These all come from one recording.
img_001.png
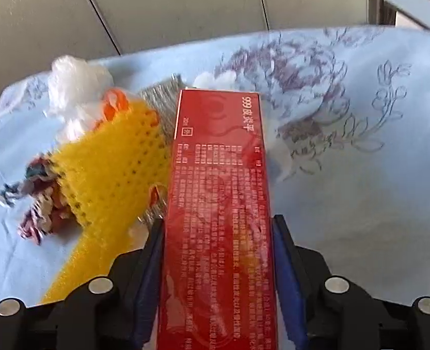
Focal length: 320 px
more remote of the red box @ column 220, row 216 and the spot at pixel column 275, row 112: the spot at pixel column 275, row 112
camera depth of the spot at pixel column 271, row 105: 23.4 cm
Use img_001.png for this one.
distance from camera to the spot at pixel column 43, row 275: 20.8 cm
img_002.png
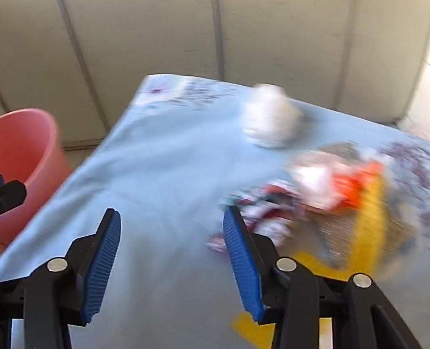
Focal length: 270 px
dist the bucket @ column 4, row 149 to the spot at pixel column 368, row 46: 98.0 cm
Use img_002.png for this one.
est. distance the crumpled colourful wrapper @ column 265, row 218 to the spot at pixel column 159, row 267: 9.4 cm
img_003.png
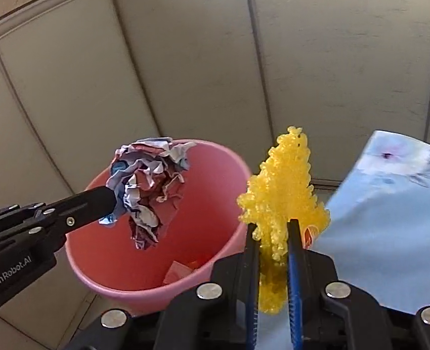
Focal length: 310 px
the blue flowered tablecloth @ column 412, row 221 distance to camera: 23.1 cm
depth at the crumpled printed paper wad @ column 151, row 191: 20.0 cm
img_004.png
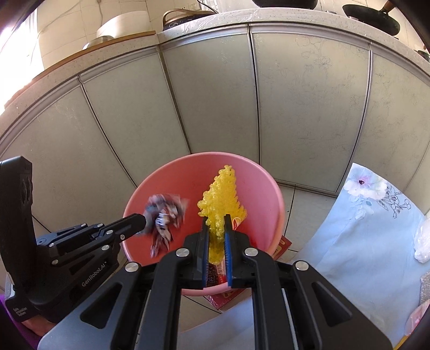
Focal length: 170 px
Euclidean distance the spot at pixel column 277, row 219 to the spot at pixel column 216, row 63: 55.4 cm
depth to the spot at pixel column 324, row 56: 31.1 cm
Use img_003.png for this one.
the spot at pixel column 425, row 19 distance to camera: 44.3 cm
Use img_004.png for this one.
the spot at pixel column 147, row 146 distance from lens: 62.2 cm
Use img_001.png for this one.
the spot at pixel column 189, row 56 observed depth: 27.8 cm
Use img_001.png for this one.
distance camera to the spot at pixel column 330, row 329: 6.9 cm
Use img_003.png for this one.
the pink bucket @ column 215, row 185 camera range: 41.6 cm
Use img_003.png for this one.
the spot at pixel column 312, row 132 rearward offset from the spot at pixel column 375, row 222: 51.2 cm
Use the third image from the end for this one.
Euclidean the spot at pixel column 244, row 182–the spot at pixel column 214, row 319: 12.8 cm
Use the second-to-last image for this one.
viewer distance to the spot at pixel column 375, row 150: 31.2 cm
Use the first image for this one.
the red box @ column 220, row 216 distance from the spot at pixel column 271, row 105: 14.0 cm
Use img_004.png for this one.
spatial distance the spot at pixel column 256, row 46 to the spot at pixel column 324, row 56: 21.4 cm
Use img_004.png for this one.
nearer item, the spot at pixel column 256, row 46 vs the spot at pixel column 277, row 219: the spot at pixel column 277, row 219
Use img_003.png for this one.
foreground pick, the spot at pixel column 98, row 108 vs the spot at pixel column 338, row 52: the spot at pixel column 338, row 52
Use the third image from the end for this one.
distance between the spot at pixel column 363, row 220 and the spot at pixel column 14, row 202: 24.8 cm
